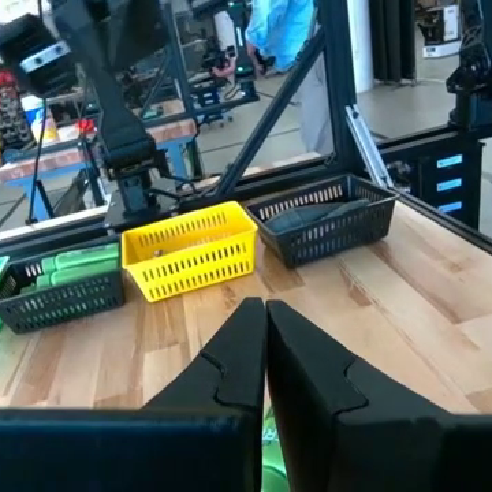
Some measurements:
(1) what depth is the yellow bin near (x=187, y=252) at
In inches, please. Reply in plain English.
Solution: The camera is separated from the yellow bin near (x=187, y=252) by 19.0in.
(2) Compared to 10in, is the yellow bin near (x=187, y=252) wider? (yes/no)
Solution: No.
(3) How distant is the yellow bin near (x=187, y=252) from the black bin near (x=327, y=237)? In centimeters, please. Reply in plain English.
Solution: From the black bin near (x=327, y=237) to the yellow bin near (x=187, y=252) it is 15.8cm.
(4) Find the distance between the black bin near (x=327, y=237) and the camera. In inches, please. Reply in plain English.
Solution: In camera coordinates, the black bin near (x=327, y=237) has a depth of 19.8in.
